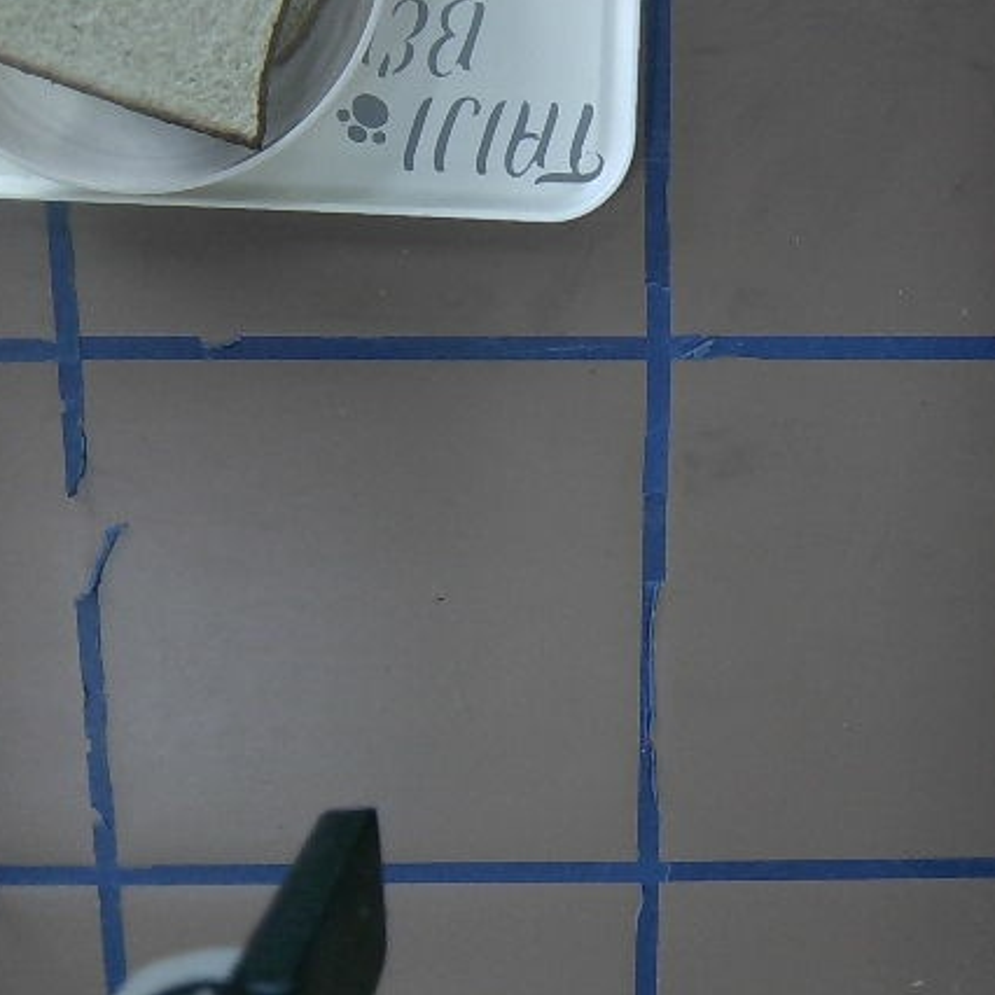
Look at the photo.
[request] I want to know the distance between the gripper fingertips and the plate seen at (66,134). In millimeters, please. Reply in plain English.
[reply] The gap from the gripper tips to the plate seen at (66,134) is around 402 millimeters.
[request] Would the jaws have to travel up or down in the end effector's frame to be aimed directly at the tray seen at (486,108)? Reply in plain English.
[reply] In the tool frame, pointing straight at the tray seen at (486,108) requires the gripper to move up.
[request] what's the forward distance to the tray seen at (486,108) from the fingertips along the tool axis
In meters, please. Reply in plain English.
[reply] The axial distance from the jaws to the tray seen at (486,108) is 0.294 meters.
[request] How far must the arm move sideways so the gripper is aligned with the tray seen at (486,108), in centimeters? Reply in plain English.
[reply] The side-to-side move that centers the gripper on the tray seen at (486,108) is 6.8 centimeters to the left.
